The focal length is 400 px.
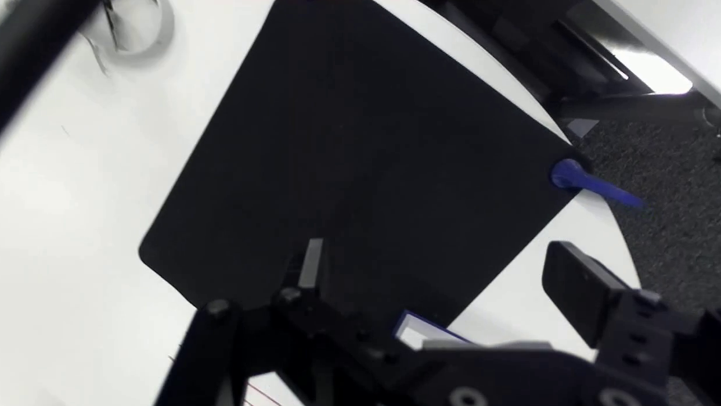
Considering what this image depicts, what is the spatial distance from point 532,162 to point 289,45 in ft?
0.936

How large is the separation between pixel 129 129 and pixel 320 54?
26.3 centimetres

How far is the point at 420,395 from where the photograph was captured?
7.2 cm

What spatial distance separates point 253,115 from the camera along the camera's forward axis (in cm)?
45.8

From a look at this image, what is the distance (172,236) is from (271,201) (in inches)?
5.97

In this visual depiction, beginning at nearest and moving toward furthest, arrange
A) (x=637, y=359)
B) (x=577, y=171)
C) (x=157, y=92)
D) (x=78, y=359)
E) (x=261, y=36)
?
(x=637, y=359), (x=577, y=171), (x=261, y=36), (x=157, y=92), (x=78, y=359)

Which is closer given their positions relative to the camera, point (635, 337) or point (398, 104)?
point (635, 337)

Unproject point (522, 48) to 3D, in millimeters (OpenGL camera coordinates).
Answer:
(379, 361, -933)

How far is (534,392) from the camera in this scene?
0.074 m

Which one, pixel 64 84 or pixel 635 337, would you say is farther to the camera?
pixel 64 84

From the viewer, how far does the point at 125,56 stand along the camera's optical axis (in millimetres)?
472

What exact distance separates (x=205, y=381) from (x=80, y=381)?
27.90 inches

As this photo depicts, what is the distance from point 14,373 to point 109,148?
44.1cm

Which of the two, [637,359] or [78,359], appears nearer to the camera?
[637,359]

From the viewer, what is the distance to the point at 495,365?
0.271ft

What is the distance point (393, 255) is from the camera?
461 mm

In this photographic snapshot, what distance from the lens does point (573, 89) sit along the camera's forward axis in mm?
936

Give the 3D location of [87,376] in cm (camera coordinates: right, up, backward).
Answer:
(-42.0, -26.7, -60.8)

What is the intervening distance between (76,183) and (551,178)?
0.585 metres

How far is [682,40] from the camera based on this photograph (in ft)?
1.138

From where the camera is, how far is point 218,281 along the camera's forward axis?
1.694 feet

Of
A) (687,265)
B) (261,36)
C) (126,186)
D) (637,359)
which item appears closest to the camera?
(637,359)

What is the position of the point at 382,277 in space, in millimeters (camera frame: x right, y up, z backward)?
(26, -88, -470)
